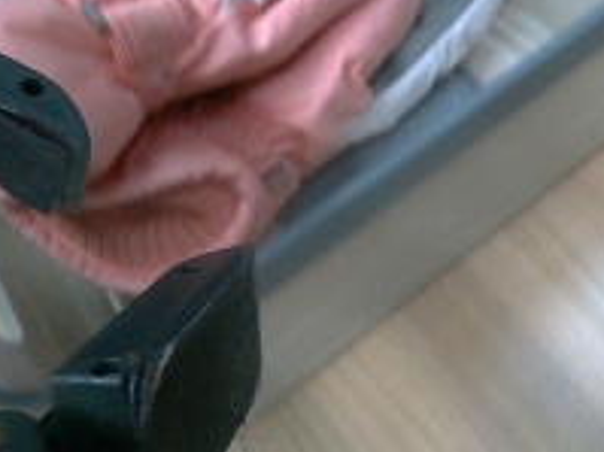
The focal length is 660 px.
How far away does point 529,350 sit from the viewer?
23.0 centimetres

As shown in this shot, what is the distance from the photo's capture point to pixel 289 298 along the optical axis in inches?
8.05

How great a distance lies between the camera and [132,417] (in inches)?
2.56

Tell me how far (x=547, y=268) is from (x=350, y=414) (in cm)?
9.4

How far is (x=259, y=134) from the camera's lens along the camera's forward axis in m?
0.227

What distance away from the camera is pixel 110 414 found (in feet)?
0.215

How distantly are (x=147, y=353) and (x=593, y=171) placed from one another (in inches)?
9.43

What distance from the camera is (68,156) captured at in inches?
4.35

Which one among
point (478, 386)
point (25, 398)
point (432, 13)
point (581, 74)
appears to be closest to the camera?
point (25, 398)

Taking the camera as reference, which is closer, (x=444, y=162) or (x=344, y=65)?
(x=444, y=162)

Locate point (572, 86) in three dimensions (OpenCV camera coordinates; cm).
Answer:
(9.1, -4.8, 21.3)

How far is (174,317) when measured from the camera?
3.01 inches

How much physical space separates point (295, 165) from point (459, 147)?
65mm

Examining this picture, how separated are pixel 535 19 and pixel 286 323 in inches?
7.84

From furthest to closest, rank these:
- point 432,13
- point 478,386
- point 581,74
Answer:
point 432,13 > point 478,386 > point 581,74

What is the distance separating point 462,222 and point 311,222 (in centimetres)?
7.7

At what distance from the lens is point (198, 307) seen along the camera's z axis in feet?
0.258

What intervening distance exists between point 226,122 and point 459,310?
0.109 metres

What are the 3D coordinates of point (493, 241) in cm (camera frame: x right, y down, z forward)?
(7.8, 0.6, 26.0)

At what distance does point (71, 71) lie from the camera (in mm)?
193

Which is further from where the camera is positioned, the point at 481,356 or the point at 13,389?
the point at 481,356

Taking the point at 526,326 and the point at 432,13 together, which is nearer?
the point at 526,326

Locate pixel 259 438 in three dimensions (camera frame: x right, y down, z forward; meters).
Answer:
(-0.015, 0.079, 0.248)
